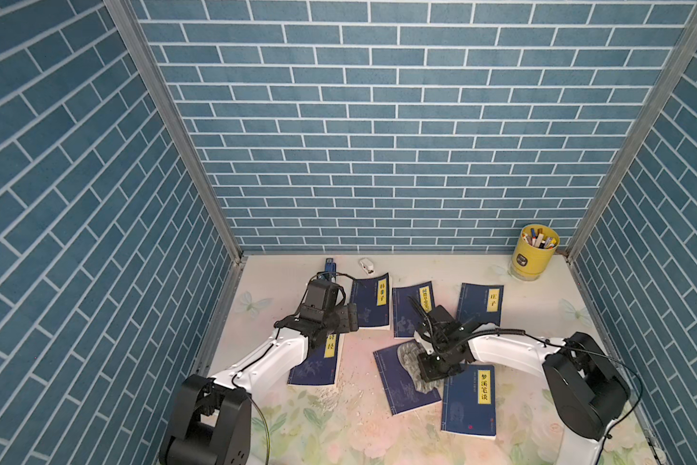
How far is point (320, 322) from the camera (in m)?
0.697
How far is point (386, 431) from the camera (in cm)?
85.3
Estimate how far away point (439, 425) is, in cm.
85.9
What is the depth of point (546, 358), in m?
0.528
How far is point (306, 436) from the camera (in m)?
0.844
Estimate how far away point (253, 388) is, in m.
0.485
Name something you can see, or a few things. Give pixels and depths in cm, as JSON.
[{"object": "yellow pen holder cup", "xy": [532, 256], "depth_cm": 108.7}]
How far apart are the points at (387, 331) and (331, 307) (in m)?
0.338
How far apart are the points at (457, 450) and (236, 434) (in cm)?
56.2
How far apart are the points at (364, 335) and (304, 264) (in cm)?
35.4
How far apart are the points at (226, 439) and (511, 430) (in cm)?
66.9
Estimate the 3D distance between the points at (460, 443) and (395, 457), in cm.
15.8
